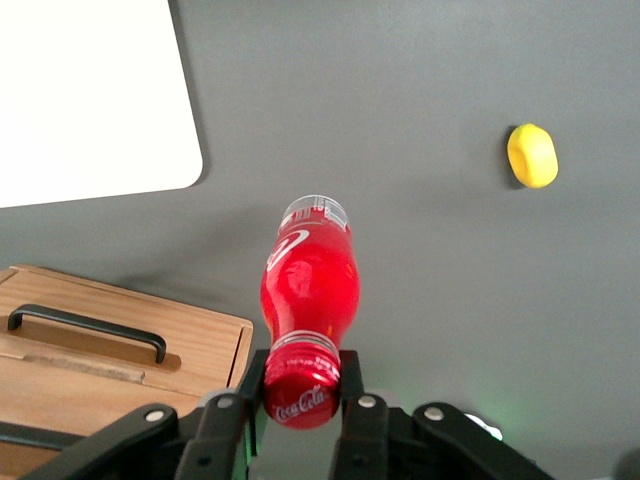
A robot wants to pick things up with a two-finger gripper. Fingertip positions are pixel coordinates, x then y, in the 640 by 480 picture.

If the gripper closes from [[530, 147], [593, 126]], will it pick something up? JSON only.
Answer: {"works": false, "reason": "finger_hits_object"}

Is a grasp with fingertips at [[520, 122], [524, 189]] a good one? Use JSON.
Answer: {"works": true}

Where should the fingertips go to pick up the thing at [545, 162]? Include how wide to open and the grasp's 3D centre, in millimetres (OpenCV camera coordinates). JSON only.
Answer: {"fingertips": [[498, 167], [559, 142]], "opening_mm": 82, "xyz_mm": [262, -110, 493]}

